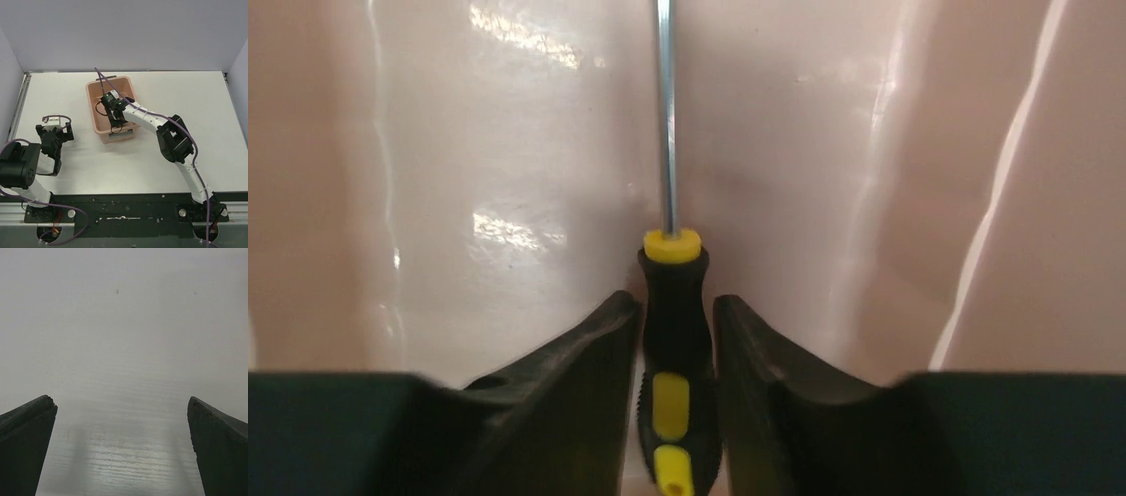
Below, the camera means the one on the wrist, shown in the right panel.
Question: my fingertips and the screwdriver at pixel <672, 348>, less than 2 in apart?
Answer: Yes

